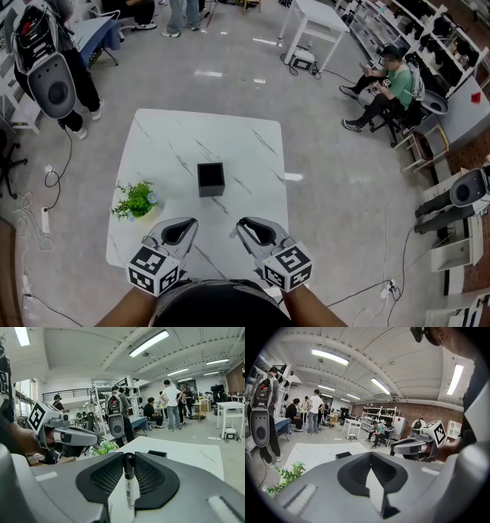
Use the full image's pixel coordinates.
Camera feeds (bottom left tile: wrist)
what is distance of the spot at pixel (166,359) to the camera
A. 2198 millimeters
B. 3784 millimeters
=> A
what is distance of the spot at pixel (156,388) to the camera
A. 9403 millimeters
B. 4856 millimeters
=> B
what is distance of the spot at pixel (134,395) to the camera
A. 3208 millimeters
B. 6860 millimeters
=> A
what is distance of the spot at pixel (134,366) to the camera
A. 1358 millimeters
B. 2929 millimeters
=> B
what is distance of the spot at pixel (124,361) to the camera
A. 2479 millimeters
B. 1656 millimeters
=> A
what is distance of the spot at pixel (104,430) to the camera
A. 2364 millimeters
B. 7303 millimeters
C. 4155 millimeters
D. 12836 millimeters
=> A
